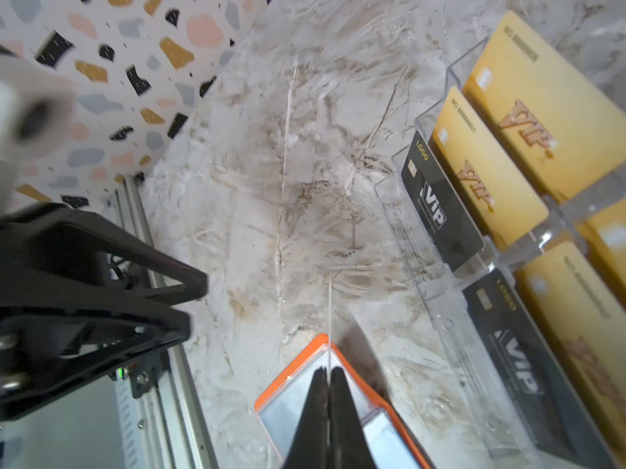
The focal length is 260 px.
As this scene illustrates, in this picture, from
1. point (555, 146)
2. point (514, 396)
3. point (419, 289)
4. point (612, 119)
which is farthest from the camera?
point (419, 289)

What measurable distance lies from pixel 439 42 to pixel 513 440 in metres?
0.326

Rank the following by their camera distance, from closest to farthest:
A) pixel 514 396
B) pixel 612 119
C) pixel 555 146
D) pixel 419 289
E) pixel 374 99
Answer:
1. pixel 612 119
2. pixel 555 146
3. pixel 514 396
4. pixel 419 289
5. pixel 374 99

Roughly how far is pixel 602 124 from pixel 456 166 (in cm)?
6.8

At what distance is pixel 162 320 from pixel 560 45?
338 mm

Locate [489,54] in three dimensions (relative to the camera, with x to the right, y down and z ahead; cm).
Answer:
(9.4, -9.0, 13.3)

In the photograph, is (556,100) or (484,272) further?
(484,272)

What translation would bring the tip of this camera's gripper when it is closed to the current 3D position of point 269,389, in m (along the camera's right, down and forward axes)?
(-0.043, 0.079, 0.143)

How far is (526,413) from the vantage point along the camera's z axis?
0.445 feet

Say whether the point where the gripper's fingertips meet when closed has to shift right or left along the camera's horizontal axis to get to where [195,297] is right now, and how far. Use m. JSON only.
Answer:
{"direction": "left", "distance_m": 0.079}

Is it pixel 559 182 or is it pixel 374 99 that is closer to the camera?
pixel 559 182

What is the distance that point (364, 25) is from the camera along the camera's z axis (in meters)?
0.322

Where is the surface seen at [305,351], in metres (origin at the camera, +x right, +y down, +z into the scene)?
(-0.006, 0.093, 0.225)

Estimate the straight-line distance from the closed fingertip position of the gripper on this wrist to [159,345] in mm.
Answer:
96

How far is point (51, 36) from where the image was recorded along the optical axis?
418mm

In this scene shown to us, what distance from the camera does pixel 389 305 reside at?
0.225 meters

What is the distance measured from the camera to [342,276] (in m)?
0.256

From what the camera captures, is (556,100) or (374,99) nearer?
(556,100)

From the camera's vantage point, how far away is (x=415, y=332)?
8.21 inches

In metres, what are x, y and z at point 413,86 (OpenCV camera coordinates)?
(0.104, -0.144, 0.265)

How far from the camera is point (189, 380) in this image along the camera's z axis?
1.100ft

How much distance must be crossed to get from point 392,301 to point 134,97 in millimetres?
571

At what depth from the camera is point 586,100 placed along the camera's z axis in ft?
0.320

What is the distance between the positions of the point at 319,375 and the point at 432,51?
1.007ft

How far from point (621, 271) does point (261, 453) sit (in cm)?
29.8

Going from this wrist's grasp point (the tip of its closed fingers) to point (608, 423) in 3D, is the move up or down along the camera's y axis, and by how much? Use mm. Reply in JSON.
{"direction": "down", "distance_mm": 23}

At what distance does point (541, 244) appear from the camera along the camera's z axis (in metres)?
0.114
